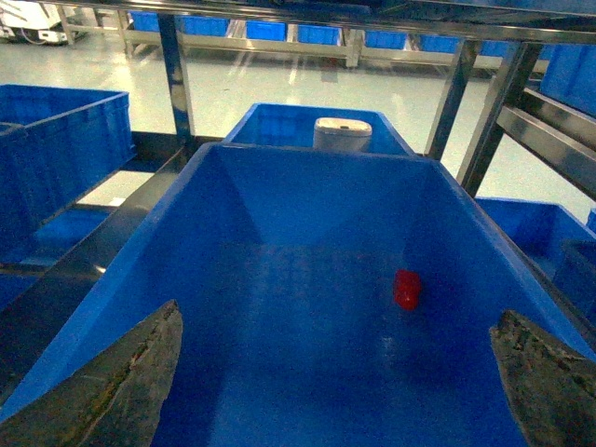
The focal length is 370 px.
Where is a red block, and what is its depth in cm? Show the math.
Location: (408, 288)
Endpoints: (407, 270), (407, 310)
Size in the image = 310 - 270 = 40 px
True size ≈ 5.9 cm
Distance = focal length * true size / size in the image = 370 * 5.9 / 40 = 54.6 cm
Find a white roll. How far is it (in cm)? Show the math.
Location: (341, 132)
Endpoints: (313, 132), (371, 136)
Size in the image = sqrt((371 - 313)^2 + (136 - 132)^2) = 58 px
True size ≈ 13.2 cm
Distance = focal length * true size / size in the image = 370 * 13.2 / 58 = 84.2 cm
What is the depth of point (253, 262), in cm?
59.4
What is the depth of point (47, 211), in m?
0.673
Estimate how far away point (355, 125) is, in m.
0.864
